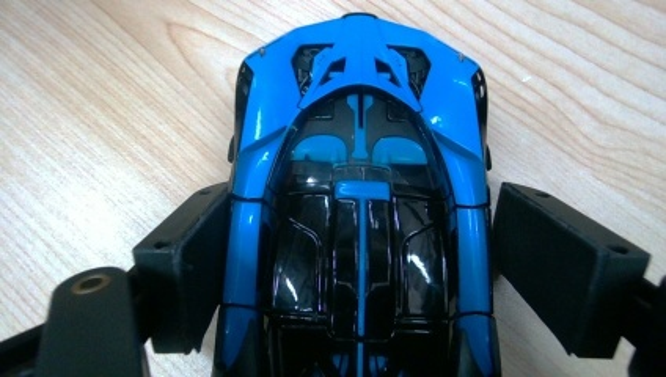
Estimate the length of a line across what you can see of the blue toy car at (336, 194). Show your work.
True size: about 5.9 cm
Opposite edges: (233, 194), (487, 194)
Size in pixels = 487 - 233 = 254 px
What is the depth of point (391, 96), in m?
0.087
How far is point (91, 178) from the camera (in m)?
0.110
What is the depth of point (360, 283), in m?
0.066
